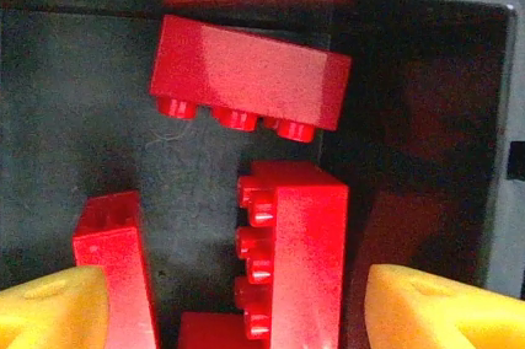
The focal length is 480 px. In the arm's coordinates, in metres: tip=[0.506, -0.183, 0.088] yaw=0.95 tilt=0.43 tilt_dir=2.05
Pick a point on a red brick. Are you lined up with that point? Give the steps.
Red brick: pixel (300, 259)
Where the gripper would land: (196, 209)
Error right in the picture ≈ 0.023 m
Error up in the picture ≈ -0.006 m
Picture right, in the arm's axes = (cos(yaw), sin(yaw)) = (cos(0.95), sin(0.95)) = (0.582, 0.813)
Picture up, in the arm's axes = (-sin(yaw), cos(yaw)) = (-0.813, 0.582)
Move = error right × picture right + error up × picture up = 0.023 × (0.582, 0.813) + (-0.006) × (-0.813, 0.582) = (0.018, 0.015) m
Target = tip + move = (0.506, -0.183) + (0.018, 0.015) = (0.524, -0.168) m
Length of the move = √(0.018² + 0.015²) = 0.023 m
Lined up (within 0.02 m)? 0.023 ≥ 0.02, so no
